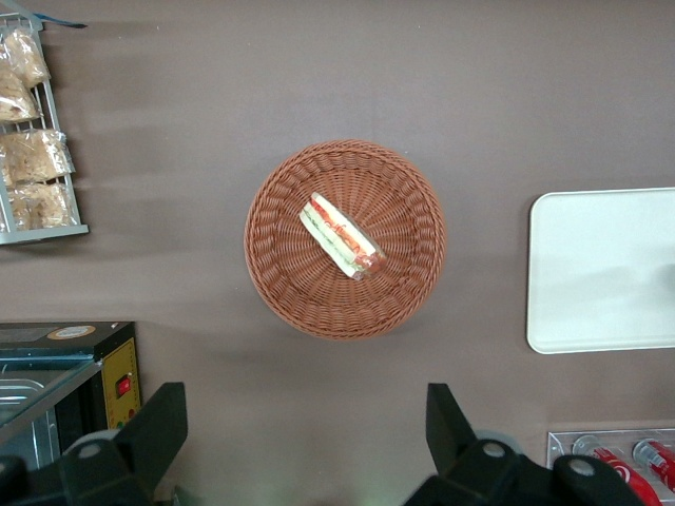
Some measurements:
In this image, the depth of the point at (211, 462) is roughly 67.3 centimeters.
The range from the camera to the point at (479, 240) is 62.6 centimeters.
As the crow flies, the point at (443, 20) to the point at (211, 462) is 77.1 centimeters.
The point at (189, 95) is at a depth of 58.3 centimeters.
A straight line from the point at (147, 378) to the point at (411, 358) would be 43.1 centimeters long.
